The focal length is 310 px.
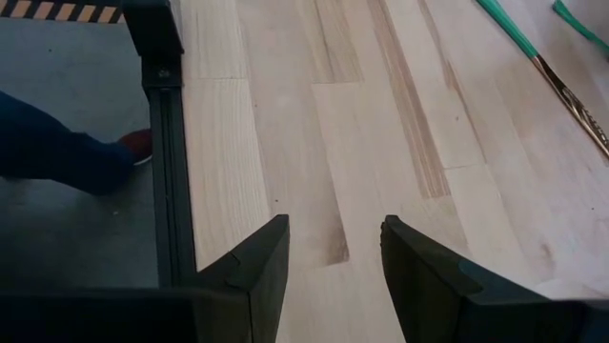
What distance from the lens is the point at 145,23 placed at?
0.173m

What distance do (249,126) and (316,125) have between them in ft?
0.159

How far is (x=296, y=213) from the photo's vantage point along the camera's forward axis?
0.198 metres

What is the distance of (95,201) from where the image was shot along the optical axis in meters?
0.881

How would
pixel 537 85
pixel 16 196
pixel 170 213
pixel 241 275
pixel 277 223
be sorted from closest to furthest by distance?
pixel 241 275
pixel 277 223
pixel 170 213
pixel 537 85
pixel 16 196

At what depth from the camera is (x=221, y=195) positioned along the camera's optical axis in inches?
7.49

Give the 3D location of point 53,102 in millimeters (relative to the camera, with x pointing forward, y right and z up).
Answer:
(933, -765, 211)

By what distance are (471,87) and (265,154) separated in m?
0.201

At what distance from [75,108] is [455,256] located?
116.2 cm

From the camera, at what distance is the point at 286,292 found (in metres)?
0.180

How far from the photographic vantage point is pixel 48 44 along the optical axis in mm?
991

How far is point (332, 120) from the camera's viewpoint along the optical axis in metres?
0.228

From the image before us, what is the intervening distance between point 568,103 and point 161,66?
370 millimetres

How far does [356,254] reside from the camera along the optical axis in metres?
0.198

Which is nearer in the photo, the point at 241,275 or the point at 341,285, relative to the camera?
the point at 241,275

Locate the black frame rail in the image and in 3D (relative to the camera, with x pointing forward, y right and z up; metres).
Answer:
[168, 143], at (0.195, -0.087, 0.018)

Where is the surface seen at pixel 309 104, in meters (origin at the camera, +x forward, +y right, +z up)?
(0.228, 0.004, 0.050)

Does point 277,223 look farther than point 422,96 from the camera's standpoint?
No
